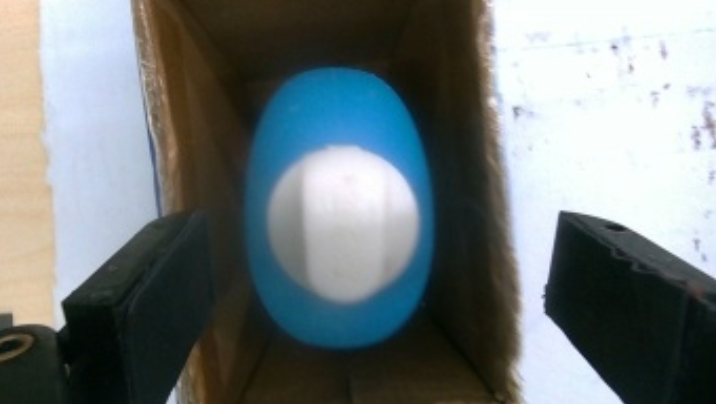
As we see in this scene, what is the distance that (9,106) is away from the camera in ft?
0.968

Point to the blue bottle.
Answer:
(340, 213)

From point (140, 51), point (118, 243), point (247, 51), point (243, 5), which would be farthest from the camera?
point (118, 243)

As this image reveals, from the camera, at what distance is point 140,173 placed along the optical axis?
291 mm

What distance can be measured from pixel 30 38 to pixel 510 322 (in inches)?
13.53

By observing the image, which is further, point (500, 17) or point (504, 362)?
point (500, 17)

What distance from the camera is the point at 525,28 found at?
0.299 meters

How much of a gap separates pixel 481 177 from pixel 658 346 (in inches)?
2.72

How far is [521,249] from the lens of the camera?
298 millimetres

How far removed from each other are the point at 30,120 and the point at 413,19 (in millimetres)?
264

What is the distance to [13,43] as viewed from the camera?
0.296m

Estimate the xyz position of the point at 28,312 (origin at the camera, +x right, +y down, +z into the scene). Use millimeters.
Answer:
(-223, 75, 295)

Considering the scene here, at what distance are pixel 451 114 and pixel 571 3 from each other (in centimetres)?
20.3

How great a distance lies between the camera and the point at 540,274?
29.9cm

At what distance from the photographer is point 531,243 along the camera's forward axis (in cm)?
29.8

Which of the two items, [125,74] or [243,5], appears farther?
[125,74]

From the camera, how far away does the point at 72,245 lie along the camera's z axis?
0.955 ft

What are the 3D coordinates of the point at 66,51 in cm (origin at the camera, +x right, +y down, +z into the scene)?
(-19.4, -10.0, 29.2)
